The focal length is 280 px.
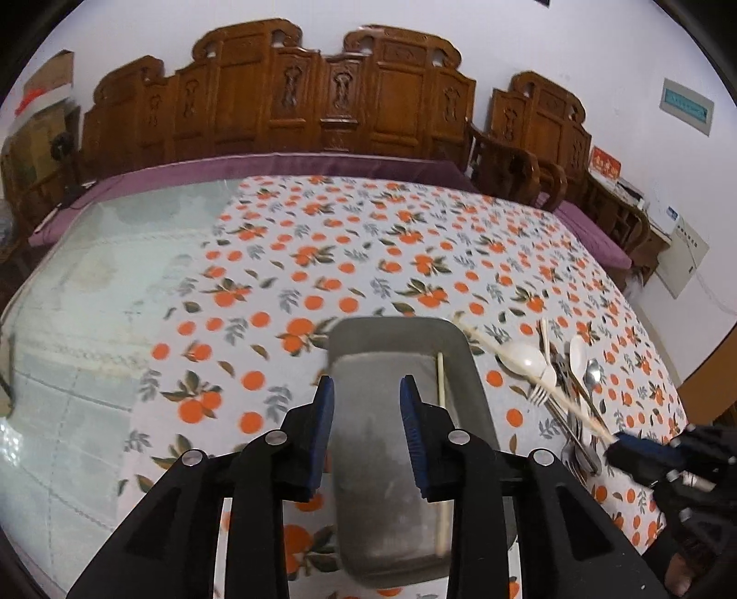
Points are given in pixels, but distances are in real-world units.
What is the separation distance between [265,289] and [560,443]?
14.96 inches

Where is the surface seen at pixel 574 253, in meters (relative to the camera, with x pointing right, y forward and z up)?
(0.486, 0.529, 0.143)

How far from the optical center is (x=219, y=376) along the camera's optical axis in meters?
0.239

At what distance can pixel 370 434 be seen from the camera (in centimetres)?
22.2

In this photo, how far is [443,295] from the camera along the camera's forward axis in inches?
13.97

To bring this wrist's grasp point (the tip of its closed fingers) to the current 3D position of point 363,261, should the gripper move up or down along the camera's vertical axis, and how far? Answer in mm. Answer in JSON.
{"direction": "up", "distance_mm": 105}

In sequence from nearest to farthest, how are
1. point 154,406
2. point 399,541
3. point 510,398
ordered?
point 399,541 < point 154,406 < point 510,398

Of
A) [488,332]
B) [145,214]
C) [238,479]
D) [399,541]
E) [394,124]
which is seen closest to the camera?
[238,479]

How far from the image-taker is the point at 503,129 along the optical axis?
3.412 feet

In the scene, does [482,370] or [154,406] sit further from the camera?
[482,370]

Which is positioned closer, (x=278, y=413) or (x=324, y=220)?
(x=278, y=413)

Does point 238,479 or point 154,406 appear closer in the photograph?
point 238,479

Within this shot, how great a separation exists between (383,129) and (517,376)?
1143 millimetres

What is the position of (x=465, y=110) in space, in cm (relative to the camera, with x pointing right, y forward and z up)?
(44.0, 98.9, 92.0)

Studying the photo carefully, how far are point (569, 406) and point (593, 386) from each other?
68 mm

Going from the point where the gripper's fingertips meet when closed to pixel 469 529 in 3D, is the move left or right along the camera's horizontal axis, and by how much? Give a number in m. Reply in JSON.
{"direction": "right", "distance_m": 0.022}

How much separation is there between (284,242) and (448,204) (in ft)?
1.186

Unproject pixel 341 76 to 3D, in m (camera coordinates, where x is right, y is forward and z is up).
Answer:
(-0.113, 0.878, 0.994)

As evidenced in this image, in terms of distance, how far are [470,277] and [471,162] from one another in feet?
3.074

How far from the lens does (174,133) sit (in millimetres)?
884

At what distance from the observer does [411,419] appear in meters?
0.095

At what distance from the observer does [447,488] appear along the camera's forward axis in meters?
0.063

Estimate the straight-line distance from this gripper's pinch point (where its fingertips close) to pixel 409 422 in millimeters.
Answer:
38

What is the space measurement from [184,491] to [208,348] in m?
0.235

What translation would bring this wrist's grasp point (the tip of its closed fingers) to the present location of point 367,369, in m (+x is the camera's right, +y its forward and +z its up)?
(0.000, 0.134, -0.018)

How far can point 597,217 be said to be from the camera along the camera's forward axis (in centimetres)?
108.4

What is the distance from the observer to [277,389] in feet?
0.792
